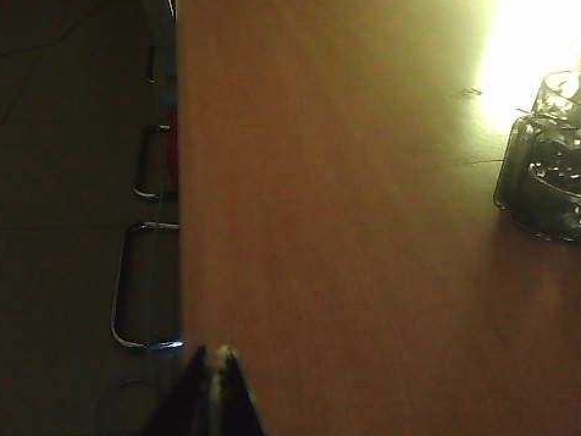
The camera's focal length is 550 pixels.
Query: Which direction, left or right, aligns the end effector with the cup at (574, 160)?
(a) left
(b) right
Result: b
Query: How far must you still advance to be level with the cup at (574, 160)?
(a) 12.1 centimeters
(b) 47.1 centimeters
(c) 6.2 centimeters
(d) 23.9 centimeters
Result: d
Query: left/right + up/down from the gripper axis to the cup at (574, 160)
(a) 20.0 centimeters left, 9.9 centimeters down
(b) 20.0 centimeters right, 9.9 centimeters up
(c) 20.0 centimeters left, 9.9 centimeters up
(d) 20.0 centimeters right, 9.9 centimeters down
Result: d
